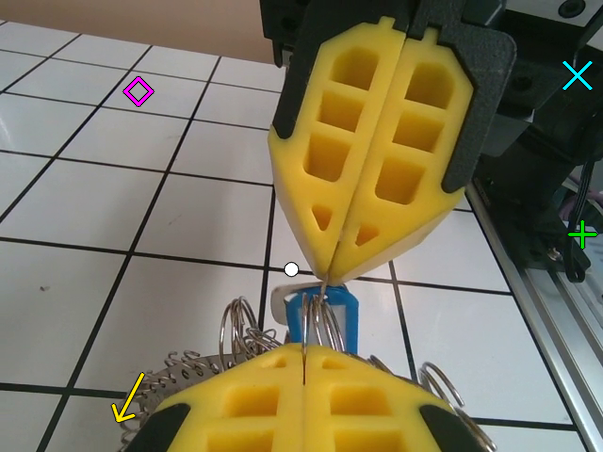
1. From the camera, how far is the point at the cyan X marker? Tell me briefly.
Roughly 28.3 cm from the viewpoint.
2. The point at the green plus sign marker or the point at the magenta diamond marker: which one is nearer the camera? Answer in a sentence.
It looks like the point at the green plus sign marker is nearer.
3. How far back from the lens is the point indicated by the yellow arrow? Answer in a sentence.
It's about 19.4 cm away.
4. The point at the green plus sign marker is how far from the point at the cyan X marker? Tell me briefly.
Somewhere around 16.8 cm.
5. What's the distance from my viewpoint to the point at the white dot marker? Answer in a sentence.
The point at the white dot marker sits about 28.3 cm away.
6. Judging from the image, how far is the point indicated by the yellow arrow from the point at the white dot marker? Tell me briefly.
Roughly 14.4 cm.
